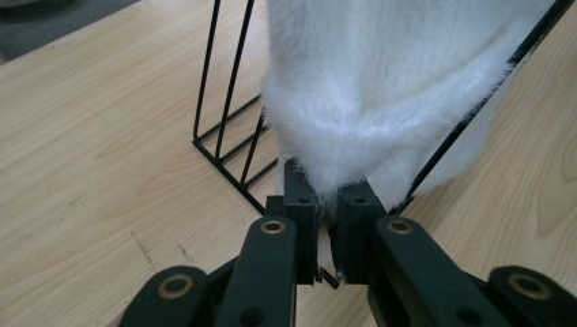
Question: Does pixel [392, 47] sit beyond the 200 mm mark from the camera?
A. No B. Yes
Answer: A

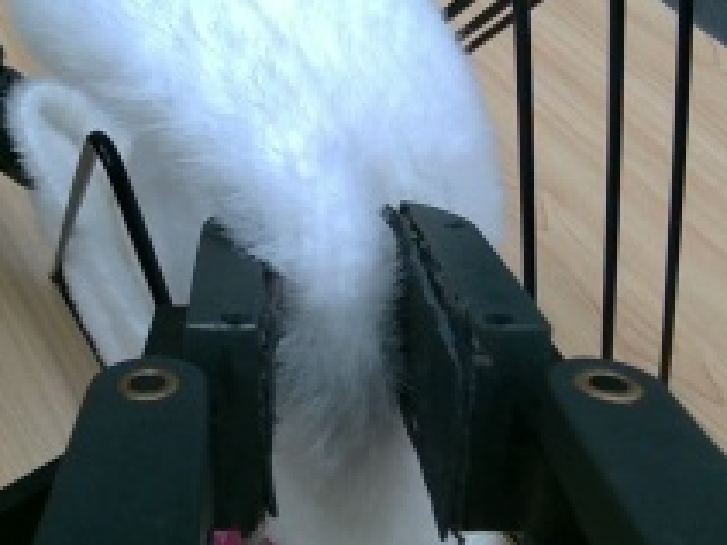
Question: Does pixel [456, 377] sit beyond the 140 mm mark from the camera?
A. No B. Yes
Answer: A

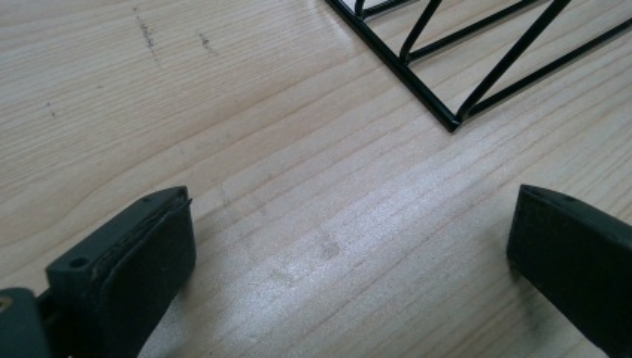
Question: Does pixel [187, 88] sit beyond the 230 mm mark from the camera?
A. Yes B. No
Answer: B

